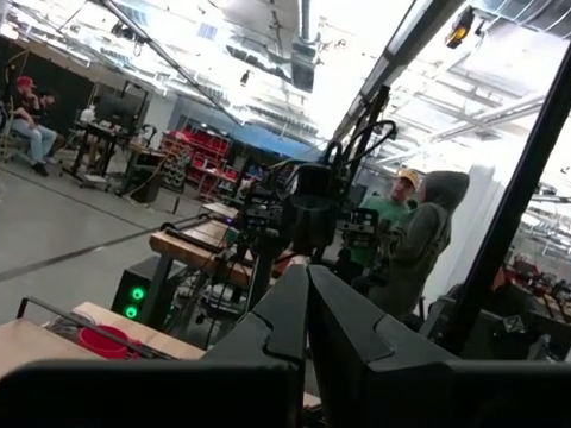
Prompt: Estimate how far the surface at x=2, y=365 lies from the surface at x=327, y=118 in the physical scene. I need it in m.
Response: 5.017

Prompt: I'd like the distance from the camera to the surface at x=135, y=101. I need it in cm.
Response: 520.6

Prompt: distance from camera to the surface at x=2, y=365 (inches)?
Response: 17.0

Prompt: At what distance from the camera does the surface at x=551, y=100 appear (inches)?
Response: 26.4

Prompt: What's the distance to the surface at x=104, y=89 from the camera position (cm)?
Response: 514.3

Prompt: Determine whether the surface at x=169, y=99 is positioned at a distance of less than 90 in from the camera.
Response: No.

